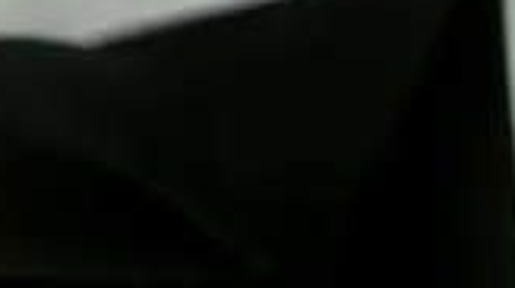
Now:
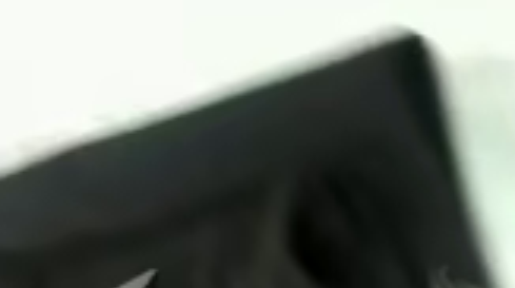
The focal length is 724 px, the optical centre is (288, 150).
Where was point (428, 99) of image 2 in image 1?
out of view
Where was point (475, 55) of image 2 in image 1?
out of view
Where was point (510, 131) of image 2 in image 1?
out of view
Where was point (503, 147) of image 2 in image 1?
out of view
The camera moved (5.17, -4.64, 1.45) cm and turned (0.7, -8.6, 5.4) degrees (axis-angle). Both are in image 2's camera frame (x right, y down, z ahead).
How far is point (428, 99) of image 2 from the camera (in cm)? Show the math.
Same point in image 1: out of view, so can't triangulate
Estimated depth ≈ 20.6 cm
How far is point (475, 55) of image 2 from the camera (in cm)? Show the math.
Same point in image 1: out of view, so can't triangulate
Estimated depth ≈ 19.2 cm
